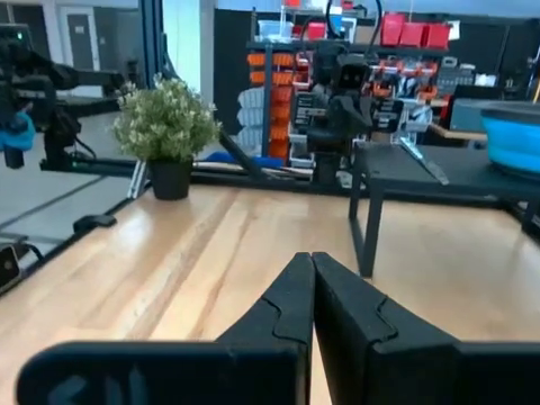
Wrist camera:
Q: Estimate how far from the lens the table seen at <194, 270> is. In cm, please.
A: Looks like 46.6 centimetres.
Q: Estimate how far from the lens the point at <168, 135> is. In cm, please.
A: Looks like 59.5 centimetres.
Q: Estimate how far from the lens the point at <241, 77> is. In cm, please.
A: Looks like 417.4 centimetres.
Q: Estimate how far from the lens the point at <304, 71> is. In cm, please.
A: Looks like 254.3 centimetres.
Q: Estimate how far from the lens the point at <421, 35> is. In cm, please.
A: Looks like 207.2 centimetres.
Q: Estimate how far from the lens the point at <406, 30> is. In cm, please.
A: Looks like 206.6 centimetres.
